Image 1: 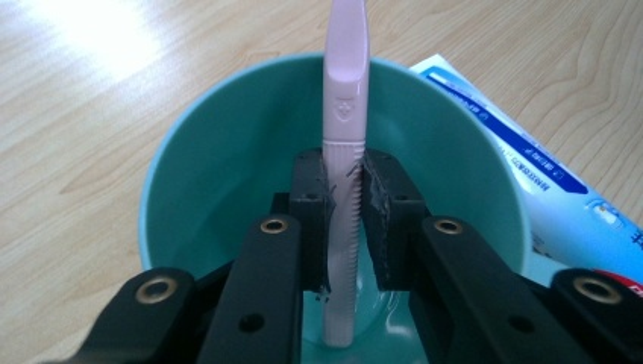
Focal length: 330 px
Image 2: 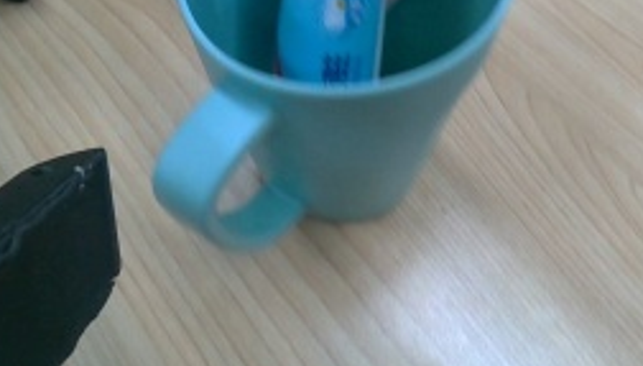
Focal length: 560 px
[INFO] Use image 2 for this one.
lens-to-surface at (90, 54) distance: 0.253 m
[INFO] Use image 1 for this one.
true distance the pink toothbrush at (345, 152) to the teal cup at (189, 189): 0.046 m
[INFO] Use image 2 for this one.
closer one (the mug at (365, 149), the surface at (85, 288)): the surface at (85, 288)
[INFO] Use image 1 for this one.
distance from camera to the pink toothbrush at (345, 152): 0.097 m
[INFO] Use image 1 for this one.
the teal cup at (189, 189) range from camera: 0.092 m
